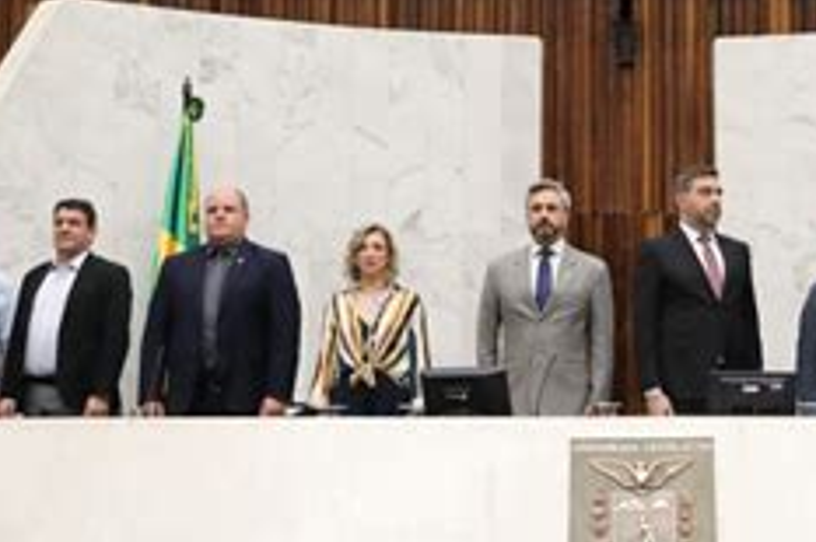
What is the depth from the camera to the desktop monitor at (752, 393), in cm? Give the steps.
Edge pixels: (709, 393), (795, 393)
Actual size across the view ~ 23.1 cm
Size in the image = 795 - 709 = 86 px
Focal length ~ 1860 px
Depth = focal length * actual size / size in the image = 1860 * 23.1 / 86 = 499.6 cm
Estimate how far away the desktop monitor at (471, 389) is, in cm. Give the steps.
Edge pixels: (421, 391), (508, 391)
Actual size across the view ~ 23.5 cm
Size in the image = 508 - 421 = 87 px
Depth = focal length * actual size / size in the image = 1860 * 23.5 / 87 = 502.4 cm
